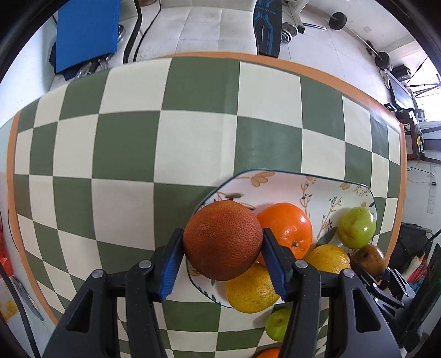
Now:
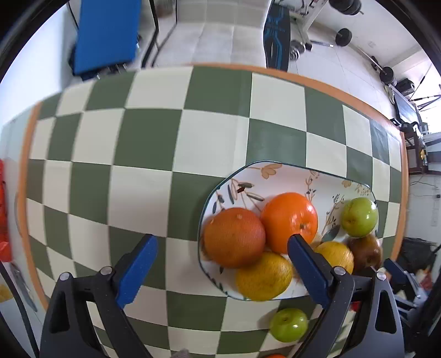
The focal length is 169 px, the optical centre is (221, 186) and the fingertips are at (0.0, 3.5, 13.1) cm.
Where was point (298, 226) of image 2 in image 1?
[290, 243]
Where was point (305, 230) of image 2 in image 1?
[298, 247]
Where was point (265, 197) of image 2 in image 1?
[256, 205]
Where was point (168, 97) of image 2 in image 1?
[145, 97]
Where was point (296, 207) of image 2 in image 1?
[289, 220]
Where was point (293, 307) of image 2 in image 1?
[287, 308]
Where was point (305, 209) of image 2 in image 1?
[298, 221]
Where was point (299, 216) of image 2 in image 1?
[291, 232]
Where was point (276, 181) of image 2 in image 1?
[267, 189]
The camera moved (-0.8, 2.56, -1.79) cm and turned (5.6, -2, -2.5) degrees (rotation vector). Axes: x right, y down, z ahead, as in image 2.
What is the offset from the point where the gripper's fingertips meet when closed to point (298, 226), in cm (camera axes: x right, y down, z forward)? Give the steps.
In image 1: (290, 243)
Lens distortion: too large to triangulate
Depth ≈ 13.6 cm
Right of the camera ≈ 6.8 cm
Down from the camera ≈ 3.5 cm
From the fingertips = (right, down, depth) − fingertips = (6.8, 3.5, 13.6) − (0.0, 3.5, 13.1) = (6.8, 0.0, 0.5) cm
Is that point where the fingertips would close? no
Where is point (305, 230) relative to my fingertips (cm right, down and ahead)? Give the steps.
In image 1: (298, 247)
Lens distortion: too large to triangulate
Depth ≈ 13.8 cm
Right of the camera ≈ 7.7 cm
Down from the camera ≈ 4.0 cm
From the fingertips = (right, down, depth) − fingertips = (7.7, 4.0, 13.8) − (0.0, 3.5, 13.1) = (7.7, 0.5, 0.7) cm
Is that point where the fingertips would close? no
